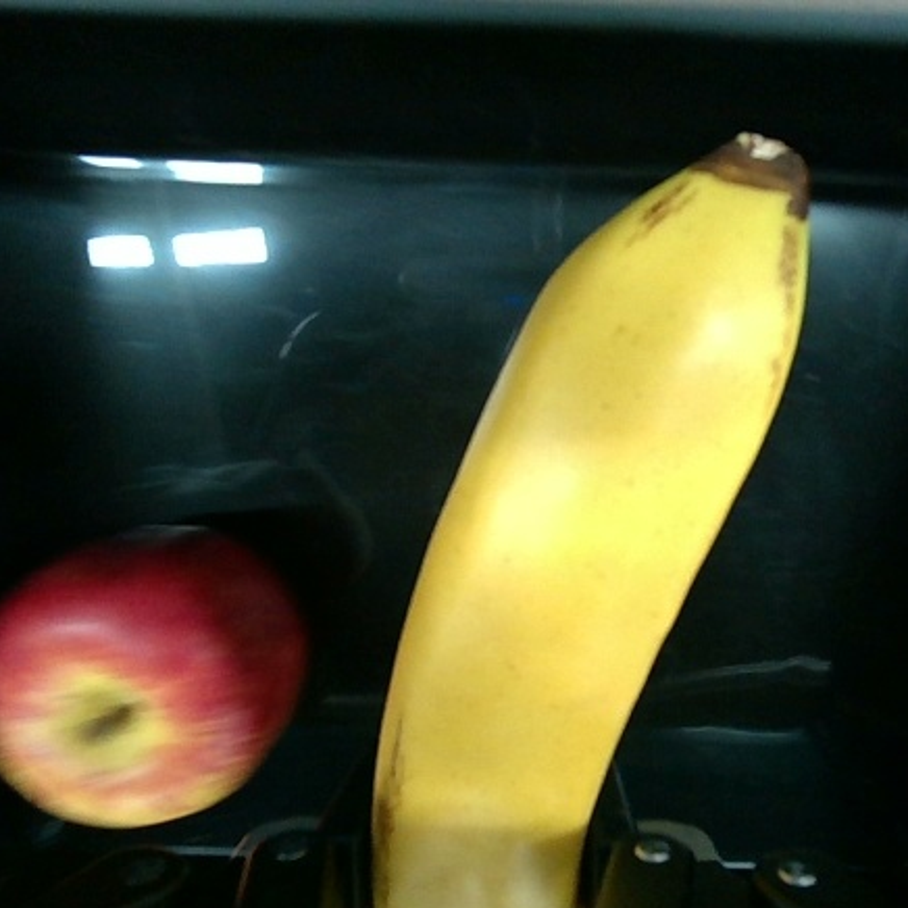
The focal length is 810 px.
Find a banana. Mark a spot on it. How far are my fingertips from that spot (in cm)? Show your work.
Where the fingertips would meet: at (487, 814), depth ≈ 16.4 cm
Banana: at (636, 396), depth ≈ 10.6 cm
Ahead = object depth - fingertip depth = 10.6 - 16.4 = -5.8 cm
Right of the fingertips ≈ 2.3 cm
Down from the fingertips ≈ -7.7 cm
Total distance = √(ahead² + right² + down²) = √((-5.8)² + 2.3² + (-7.7)²) = 9.9 cm
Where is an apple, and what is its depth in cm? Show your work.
Pixel: (140, 667)
Edge pixels: (77, 551), (204, 806)
Size in the image = √((204 - 77)² + (806 - 551)²) = 285 px
Real size ≈ 6.8 cm
Depth = focal length · real size / size in the image = 810 · 6.8 / 285 = 19.3 cm
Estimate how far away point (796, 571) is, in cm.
24.1
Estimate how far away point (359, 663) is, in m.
0.247
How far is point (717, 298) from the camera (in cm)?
10.4
